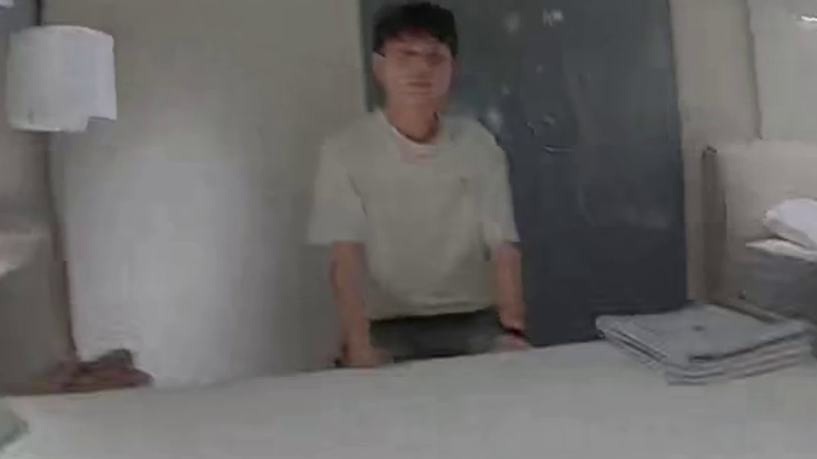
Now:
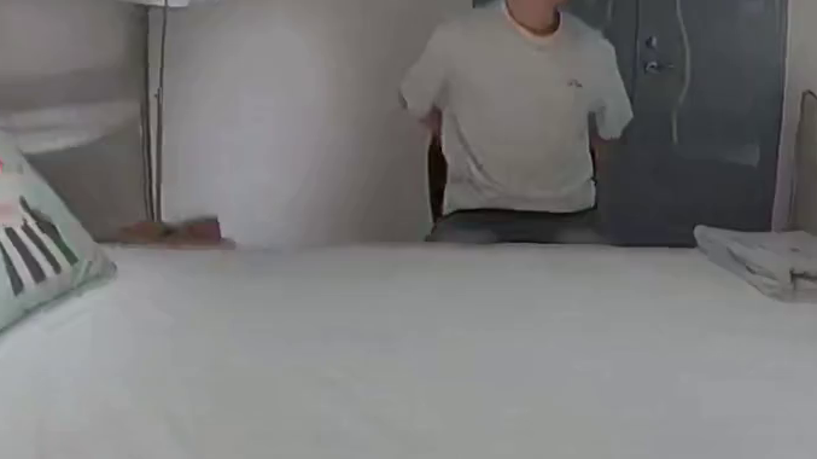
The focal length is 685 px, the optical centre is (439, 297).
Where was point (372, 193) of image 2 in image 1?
[285, 299]
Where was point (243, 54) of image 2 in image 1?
[144, 172]
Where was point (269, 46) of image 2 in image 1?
[169, 161]
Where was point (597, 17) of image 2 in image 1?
[492, 100]
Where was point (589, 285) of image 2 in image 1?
[490, 395]
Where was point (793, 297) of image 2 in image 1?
[700, 380]
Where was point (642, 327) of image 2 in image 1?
[542, 440]
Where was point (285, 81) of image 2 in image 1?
[188, 195]
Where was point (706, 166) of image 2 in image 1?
[614, 232]
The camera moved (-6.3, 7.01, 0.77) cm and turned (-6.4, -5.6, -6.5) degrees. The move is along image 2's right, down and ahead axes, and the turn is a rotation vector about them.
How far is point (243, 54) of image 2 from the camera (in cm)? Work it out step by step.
Same point in image 1: (144, 172)
Lens distortion: too large to triangulate
Depth by eye ≈ 259.1 cm
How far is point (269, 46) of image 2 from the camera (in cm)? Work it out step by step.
Same point in image 1: (169, 161)
Lens distortion: too large to triangulate
Depth by eye ≈ 259.2 cm
